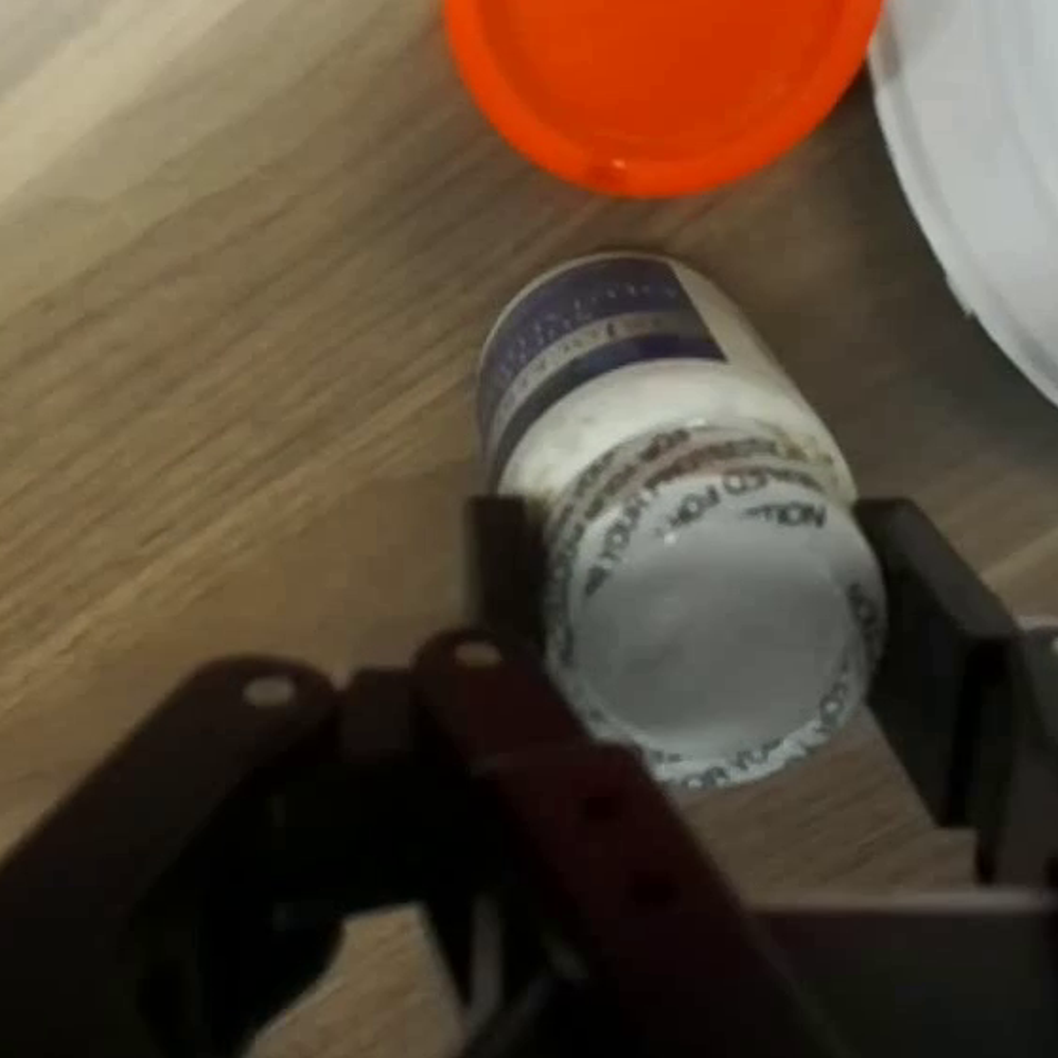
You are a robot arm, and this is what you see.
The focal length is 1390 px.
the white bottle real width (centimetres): 3.7
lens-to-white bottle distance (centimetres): 15.2
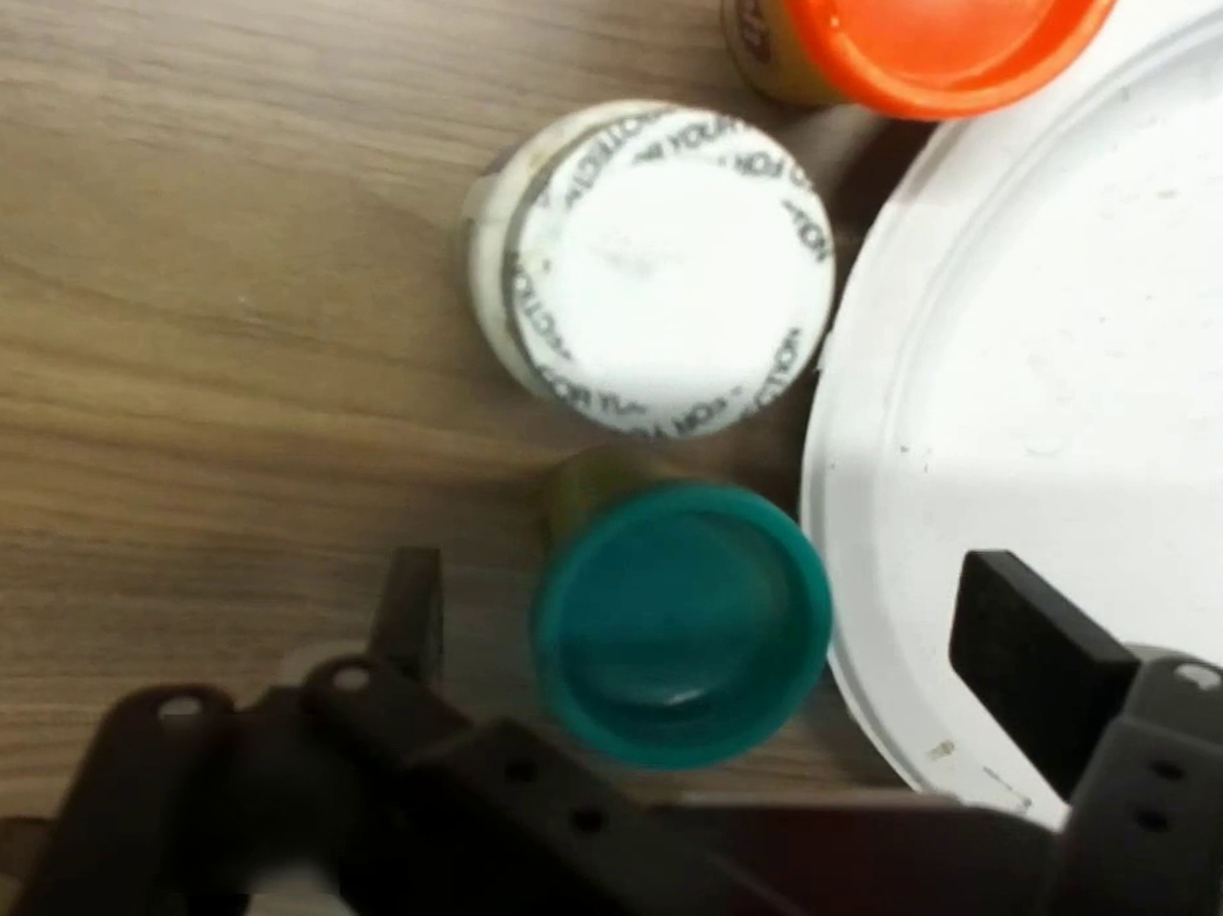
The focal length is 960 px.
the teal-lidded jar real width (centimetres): 5.1
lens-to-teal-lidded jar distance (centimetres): 16.3
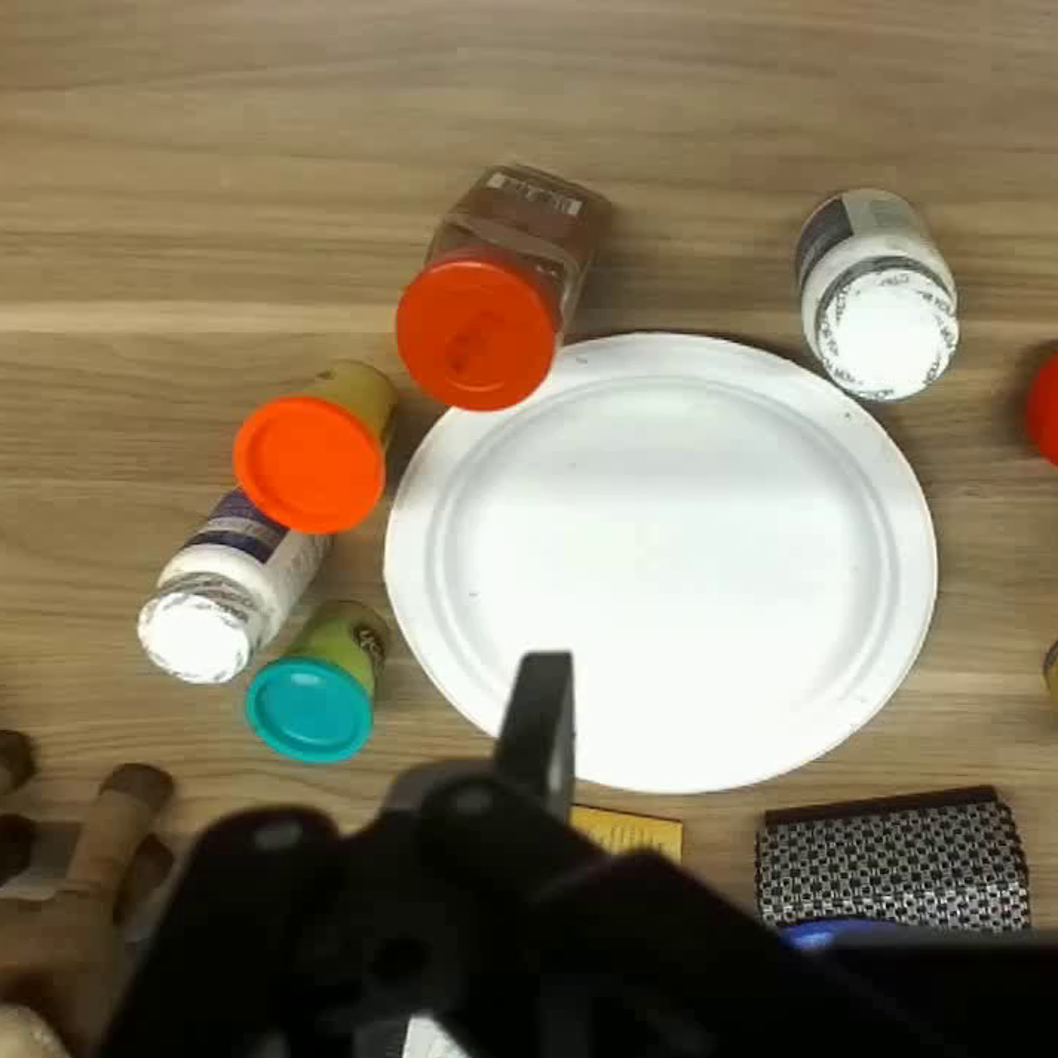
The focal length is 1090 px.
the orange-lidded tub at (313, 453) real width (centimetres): 5.1
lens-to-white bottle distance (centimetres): 38.6
